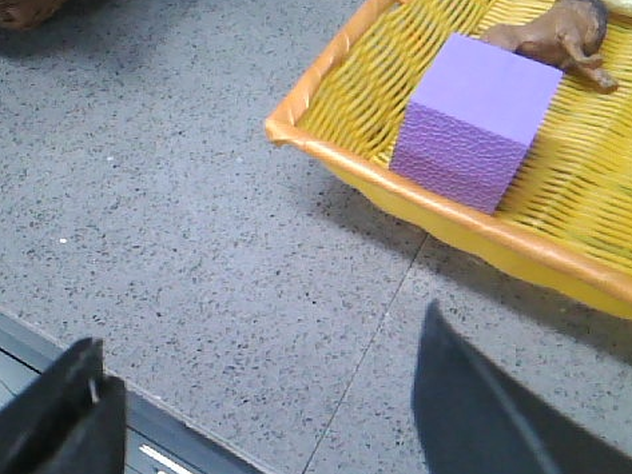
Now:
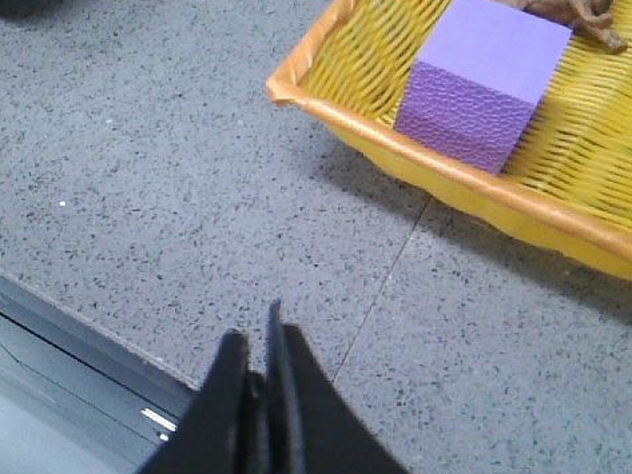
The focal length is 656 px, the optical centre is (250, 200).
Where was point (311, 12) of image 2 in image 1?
[309, 51]
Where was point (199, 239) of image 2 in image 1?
[198, 276]
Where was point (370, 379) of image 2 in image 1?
[369, 418]
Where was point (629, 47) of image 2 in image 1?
[621, 86]
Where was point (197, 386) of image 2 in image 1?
[195, 425]
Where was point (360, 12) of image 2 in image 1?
[355, 54]
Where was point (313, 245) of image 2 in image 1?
[311, 282]
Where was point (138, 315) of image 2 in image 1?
[137, 353]
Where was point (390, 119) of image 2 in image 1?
[386, 157]
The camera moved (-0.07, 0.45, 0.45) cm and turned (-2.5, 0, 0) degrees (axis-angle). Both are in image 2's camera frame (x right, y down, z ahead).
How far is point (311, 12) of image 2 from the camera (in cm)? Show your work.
In image 1: (309, 51)
Lens distortion: small
Without the rotation = (309, 51) rotated by (2.5, 0, 0) degrees = (310, 21)
Disparity in y = 21 - 12 = 9 px, too small to triangulate
Depth by eye ≈ 44.8 cm
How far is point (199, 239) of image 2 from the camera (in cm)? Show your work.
In image 1: (198, 276)
Lens distortion: small
Without the rotation = (198, 276) rotated by (2.5, 0, 0) degrees = (198, 247)
Disparity in y = 247 - 239 = 8 px, too small to triangulate
Depth by eye ≈ 35.1 cm
